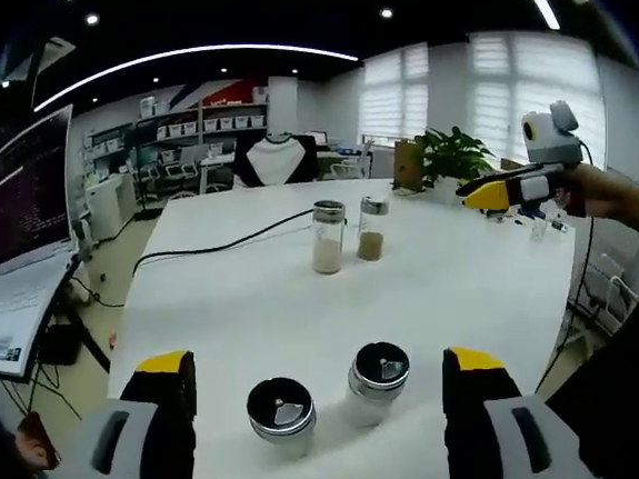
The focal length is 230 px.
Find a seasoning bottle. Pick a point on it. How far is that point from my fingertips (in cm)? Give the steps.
Where the fingertips would meet: pixel (317, 341), depth ≈ 12.4 cm
Seasoning bottle: pixel (373, 209), depth ≈ 42.3 cm
Forward = object depth - fingertip depth = 42.3 - 12.4 = 29.9 cm
Right of the fingertips ≈ 10.0 cm
Down from the fingertips ≈ -12.8 cm
Distance = √(forward² + right² + down²) = √(29.9² + 10.0² + (-12.8)²) = 34.0 cm
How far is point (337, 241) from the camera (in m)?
0.398
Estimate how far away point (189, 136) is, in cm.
371.8
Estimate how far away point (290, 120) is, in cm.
445.2
